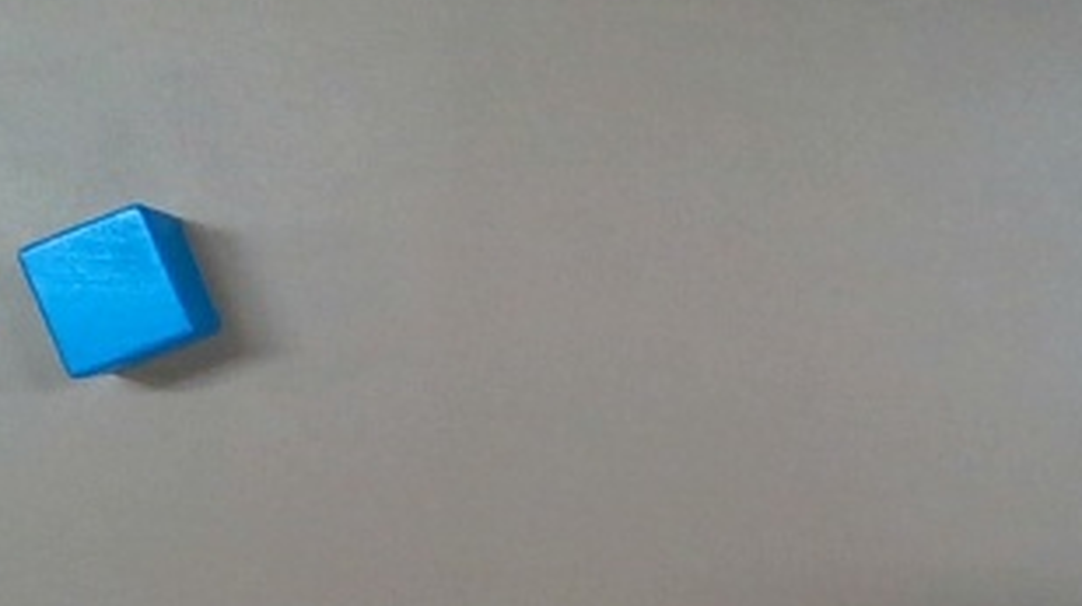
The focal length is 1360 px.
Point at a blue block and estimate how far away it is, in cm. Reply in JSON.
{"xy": [113, 278], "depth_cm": 47.8}
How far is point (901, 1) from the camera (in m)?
0.523
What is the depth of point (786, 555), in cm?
55.2
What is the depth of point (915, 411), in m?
0.545
